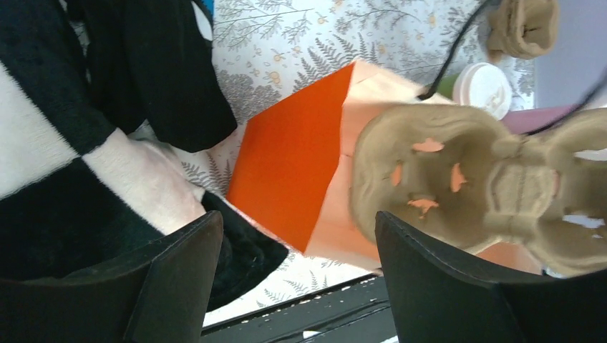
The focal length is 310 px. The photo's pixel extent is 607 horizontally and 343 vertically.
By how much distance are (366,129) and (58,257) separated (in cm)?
22.7

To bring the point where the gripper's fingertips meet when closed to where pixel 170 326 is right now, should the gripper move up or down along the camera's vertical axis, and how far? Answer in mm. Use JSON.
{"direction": "down", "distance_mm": 26}

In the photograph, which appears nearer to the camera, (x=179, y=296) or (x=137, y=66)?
(x=179, y=296)

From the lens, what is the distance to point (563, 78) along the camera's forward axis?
61.5cm

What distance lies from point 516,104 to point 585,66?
5.79 inches

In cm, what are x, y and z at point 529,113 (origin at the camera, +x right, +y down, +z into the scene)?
(36.4, -10.0, 49.3)

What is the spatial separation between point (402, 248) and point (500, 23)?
1.901 feet

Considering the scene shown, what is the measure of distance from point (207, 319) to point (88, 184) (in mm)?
268

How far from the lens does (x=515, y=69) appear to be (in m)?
0.60

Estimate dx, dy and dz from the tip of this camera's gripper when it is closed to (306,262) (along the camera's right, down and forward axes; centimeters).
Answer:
(0.5, 11.3, 31.3)

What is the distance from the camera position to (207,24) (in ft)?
1.22

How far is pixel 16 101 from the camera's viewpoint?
0.663ft

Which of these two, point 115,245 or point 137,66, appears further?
point 137,66

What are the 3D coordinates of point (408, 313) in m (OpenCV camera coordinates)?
(0.035, 0.047, 0.104)

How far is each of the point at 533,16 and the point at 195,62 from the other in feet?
1.90

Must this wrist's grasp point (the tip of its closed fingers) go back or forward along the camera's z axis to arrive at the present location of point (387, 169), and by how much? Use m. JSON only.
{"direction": "forward", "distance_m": 0.074}

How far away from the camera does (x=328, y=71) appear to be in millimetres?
451

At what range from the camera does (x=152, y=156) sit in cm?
31.2

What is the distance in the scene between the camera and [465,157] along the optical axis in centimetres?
21.3

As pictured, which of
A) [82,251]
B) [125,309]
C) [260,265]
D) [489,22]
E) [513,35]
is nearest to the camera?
[125,309]

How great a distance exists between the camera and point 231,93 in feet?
1.32

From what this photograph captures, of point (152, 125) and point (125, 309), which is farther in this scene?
point (152, 125)

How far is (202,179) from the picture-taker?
397 millimetres

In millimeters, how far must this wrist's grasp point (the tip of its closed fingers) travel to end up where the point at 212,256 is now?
45

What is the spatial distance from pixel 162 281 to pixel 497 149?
20.0 centimetres

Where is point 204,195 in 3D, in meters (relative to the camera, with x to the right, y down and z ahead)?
(-0.126, 0.026, 0.386)

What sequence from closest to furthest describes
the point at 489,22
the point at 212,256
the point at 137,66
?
the point at 212,256 < the point at 137,66 < the point at 489,22
